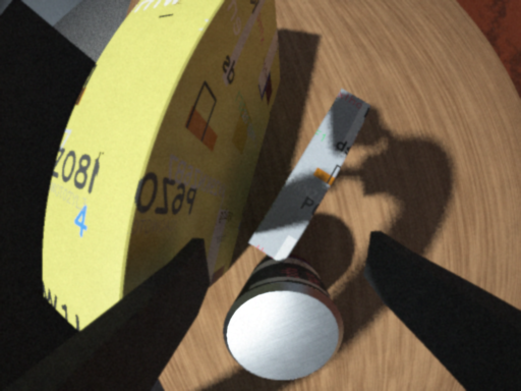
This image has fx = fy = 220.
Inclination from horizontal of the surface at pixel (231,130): 90°
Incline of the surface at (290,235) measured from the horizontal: 0°
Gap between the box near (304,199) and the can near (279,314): 0.5 cm
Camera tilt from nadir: 8°
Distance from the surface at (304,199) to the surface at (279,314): 7.5 cm
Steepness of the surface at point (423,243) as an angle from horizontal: 0°
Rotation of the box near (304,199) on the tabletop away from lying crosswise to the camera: 58°
